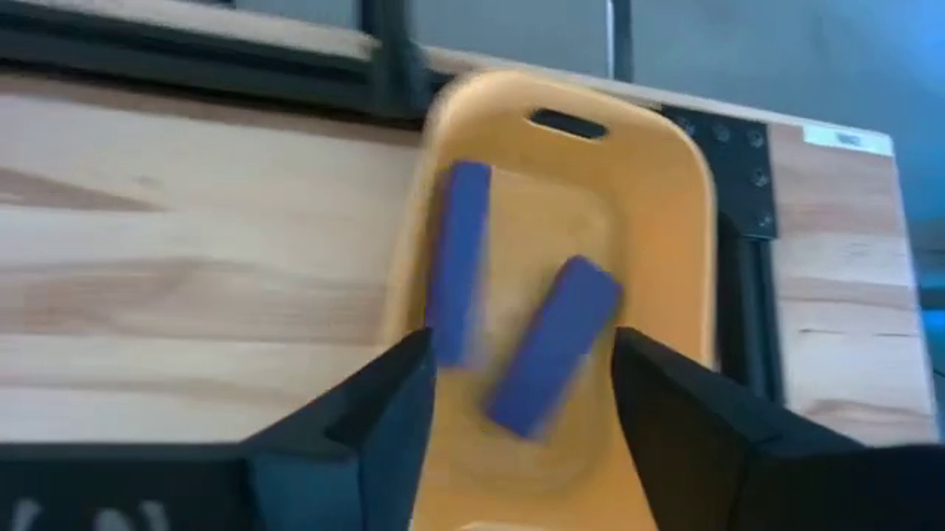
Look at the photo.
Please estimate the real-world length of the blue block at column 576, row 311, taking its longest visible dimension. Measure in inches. 3.1 inches
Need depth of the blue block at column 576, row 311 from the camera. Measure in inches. 8.1 inches
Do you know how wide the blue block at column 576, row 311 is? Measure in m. 0.027 metres
